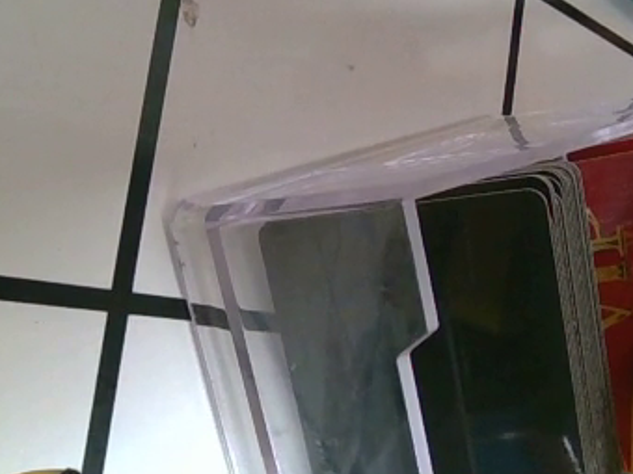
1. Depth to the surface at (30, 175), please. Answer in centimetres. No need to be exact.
12 centimetres
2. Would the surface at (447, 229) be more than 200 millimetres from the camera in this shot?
no
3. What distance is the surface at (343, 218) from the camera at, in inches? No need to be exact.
5 inches
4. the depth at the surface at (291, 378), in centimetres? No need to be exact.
16 centimetres
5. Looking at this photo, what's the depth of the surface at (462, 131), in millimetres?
186 millimetres
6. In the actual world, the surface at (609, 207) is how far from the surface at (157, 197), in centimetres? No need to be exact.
9 centimetres
